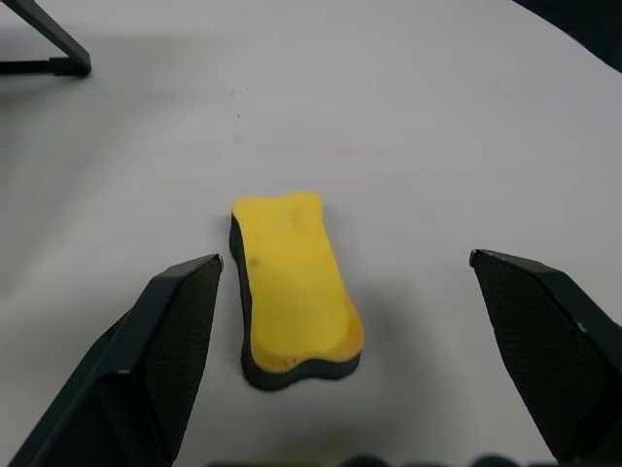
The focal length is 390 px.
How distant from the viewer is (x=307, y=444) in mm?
100

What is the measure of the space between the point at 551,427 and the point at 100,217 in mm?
149

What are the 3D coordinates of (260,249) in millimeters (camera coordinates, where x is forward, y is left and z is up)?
(121, 14, -5)

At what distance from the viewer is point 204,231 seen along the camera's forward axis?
14.4cm

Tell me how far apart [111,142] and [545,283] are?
17.4cm

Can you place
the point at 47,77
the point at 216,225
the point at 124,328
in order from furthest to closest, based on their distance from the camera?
the point at 47,77, the point at 216,225, the point at 124,328

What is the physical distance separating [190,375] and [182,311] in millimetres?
15

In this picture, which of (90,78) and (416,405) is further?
(90,78)

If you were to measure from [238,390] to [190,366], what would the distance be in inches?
1.42

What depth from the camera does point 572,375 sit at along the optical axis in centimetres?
6.5

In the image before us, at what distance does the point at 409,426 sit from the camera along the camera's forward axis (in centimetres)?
10.3

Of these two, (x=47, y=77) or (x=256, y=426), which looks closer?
(x=256, y=426)

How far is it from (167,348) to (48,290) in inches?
3.16

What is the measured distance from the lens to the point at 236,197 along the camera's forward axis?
155mm

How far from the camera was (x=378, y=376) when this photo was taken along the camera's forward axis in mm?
113

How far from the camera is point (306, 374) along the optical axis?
0.106m

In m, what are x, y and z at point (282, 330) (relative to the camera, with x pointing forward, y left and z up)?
(0.103, 0.006, -0.026)

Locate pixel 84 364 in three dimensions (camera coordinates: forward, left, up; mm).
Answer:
(60, 35, -21)

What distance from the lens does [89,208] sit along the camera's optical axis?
145mm

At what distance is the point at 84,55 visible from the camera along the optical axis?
18.6 centimetres

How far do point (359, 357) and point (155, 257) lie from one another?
7.7 centimetres

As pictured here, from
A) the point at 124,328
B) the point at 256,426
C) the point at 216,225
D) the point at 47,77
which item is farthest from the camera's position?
the point at 47,77

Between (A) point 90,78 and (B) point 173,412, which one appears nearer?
(B) point 173,412
